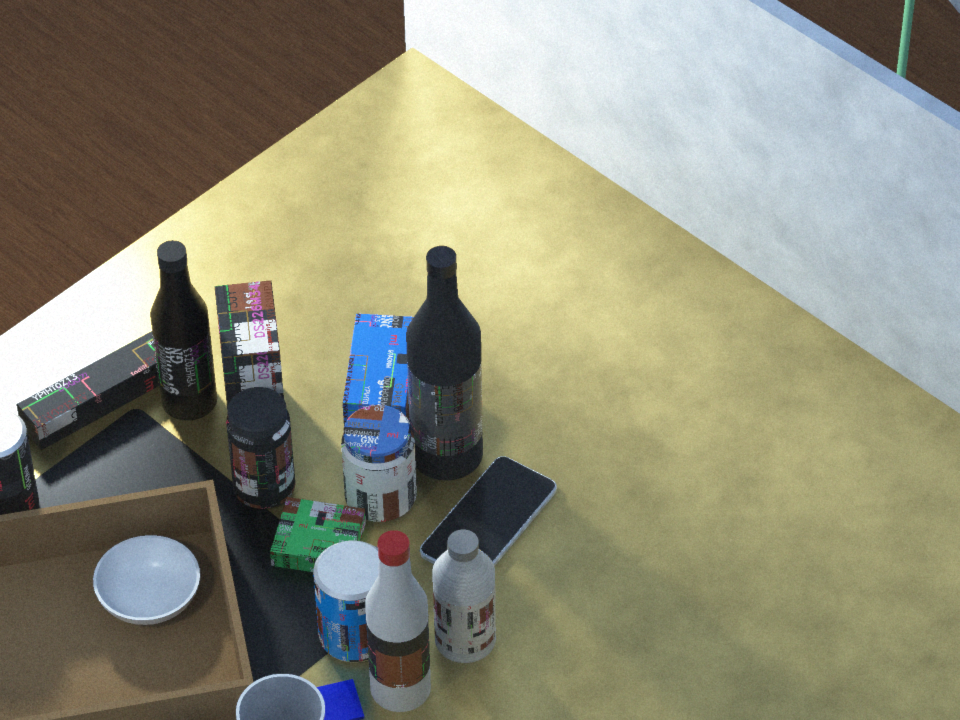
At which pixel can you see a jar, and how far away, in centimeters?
[260,447], 326.6 centimeters

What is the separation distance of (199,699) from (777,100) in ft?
2.834

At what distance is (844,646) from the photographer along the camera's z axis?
3.223 metres

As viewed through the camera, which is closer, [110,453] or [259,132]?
[110,453]

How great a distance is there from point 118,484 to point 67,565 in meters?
0.117

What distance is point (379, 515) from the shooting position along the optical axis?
10.889 ft

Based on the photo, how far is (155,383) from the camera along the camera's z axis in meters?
3.453

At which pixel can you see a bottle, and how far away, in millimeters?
(464, 600), 3137 millimeters

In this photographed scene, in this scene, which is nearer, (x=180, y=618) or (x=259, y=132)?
(x=180, y=618)

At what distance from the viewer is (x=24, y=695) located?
319.0cm

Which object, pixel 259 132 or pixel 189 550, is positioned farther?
pixel 259 132

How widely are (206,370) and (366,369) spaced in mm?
169

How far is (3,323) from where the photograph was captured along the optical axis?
4.703 m

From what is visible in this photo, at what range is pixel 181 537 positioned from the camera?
331.9cm

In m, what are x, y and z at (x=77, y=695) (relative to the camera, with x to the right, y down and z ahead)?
(-0.398, 0.332, 3.189)

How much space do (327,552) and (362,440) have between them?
14.7 centimetres

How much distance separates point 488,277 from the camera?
356.0cm

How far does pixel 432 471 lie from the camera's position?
336.3cm

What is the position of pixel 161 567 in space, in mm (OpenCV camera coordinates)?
(-324, 211, 3284)
